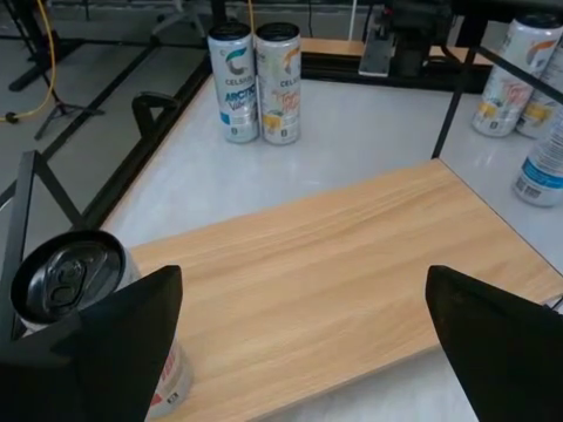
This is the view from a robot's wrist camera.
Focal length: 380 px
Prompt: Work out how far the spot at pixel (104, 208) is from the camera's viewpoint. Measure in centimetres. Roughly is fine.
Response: Looks like 47 centimetres.

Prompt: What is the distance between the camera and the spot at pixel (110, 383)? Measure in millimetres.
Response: Somewhere near 67 millimetres.

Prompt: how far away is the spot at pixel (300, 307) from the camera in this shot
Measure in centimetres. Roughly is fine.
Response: Maybe 34 centimetres.

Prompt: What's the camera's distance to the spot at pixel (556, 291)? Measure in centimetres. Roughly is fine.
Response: Roughly 34 centimetres from the viewpoint.

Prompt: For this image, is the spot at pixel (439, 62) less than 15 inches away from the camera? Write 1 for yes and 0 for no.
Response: 0

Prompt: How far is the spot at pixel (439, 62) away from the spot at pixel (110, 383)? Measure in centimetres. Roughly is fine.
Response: Approximately 76 centimetres.

